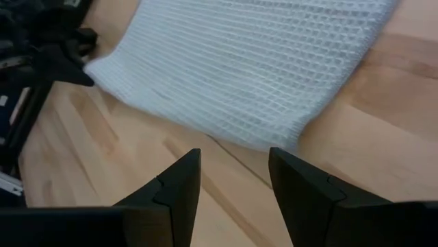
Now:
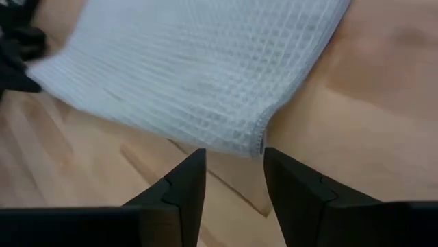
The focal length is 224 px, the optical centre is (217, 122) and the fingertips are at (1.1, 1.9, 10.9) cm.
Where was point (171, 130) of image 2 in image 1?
[215, 128]
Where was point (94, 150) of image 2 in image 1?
[139, 140]
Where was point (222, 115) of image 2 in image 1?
[262, 120]
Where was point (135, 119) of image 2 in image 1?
[182, 117]
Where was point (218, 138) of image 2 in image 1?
[258, 139]
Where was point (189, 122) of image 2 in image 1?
[232, 123]
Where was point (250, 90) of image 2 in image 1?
[287, 102]
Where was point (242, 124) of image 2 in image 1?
[280, 129]
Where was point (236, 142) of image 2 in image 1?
[274, 143]
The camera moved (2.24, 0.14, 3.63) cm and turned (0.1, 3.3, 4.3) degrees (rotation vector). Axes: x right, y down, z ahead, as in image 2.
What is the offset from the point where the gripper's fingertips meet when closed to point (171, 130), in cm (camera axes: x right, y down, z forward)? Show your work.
Same point in image 1: (215, 128)
Lens distortion: small
Without the rotation = (215, 128) rotated by (-0.1, -3.3, -4.3) degrees = (203, 129)
Shift in x = 203 - 171 = 32 px
Pixels from centre = 203 - 217 = -14 px
Depth = (focal length * move right - pixels from centre * move ahead) / shift = (224 * 2.24 - (-14) * 3.63) / 32 = (501.76 - (-50.82)) / 32 = 552.58 / 32 = 17.3 cm
Right of the camera = (x - centre x) * depth / focal length = (171 - 217) * 17.3 / 224 = -3.6 cm
Down from the camera = (y - centre y) * depth / focal length = (130 - 122) * 17.3 / 224 = 0.6 cm
From the fingertips = (right, down, depth) - fingertips = (-3.6, 0.6, 17.3) - (1.1, 1.9, 10.9) = (-4.7, -1.3, 6.4) cm
Would closing now pinch that exact spot? no
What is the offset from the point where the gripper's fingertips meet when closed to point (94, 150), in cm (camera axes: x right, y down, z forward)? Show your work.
Same point in image 1: (139, 140)
Lens distortion: small
Without the rotation = (139, 140) rotated by (-0.1, -3.3, -4.3) degrees = (126, 147)
Shift in x = 126 - 94 = 32 px
Pixels from centre = 126 - 217 = -91 px
Depth = (focal length * move right - pixels from centre * move ahead) / shift = (224 * 2.24 - (-91) * 3.63) / 32 = (501.76 - (-330.33)) / 32 = 832.09 / 32 = 26.0 cm
Right of the camera: about -14.5 cm
Down from the camera: about 3.3 cm
From the fingertips = (right, down, depth) - fingertips = (-14.5, 3.3, 26.0) - (1.1, 1.9, 10.9) = (-15.6, 1.4, 15.1) cm
Would closing now pinch that exact spot? no
